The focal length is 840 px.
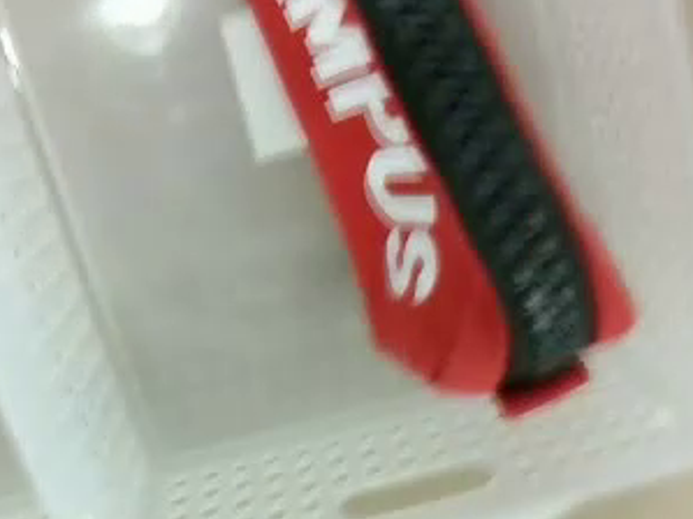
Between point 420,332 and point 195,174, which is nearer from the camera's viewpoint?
point 420,332

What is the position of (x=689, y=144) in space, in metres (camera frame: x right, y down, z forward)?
(0.099, -0.035, 0.230)

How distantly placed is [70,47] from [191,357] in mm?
121

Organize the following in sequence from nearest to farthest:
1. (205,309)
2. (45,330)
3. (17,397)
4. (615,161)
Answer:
(17,397) < (45,330) < (615,161) < (205,309)

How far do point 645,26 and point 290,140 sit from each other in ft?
0.41

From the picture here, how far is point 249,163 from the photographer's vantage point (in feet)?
0.95

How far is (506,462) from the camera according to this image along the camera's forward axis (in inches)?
10.71

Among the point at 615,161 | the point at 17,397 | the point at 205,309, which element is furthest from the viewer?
the point at 205,309

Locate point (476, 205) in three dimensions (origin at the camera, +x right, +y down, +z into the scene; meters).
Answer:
(0.030, -0.013, 0.195)

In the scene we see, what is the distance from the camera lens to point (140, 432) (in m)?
0.31

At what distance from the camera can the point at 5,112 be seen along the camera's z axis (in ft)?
0.86

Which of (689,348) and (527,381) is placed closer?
(527,381)

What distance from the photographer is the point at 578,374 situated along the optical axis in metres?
0.23

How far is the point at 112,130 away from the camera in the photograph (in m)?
0.28

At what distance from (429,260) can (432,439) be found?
78 mm

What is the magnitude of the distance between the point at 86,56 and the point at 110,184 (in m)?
0.05

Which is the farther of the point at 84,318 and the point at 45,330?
the point at 84,318

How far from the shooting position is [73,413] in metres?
0.25

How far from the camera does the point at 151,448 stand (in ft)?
1.03

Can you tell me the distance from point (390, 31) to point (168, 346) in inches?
6.43

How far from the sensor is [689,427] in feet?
0.85

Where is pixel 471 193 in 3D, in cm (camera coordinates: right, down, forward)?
(2.9, -1.6, 19.5)

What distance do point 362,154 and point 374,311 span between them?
2.27 inches
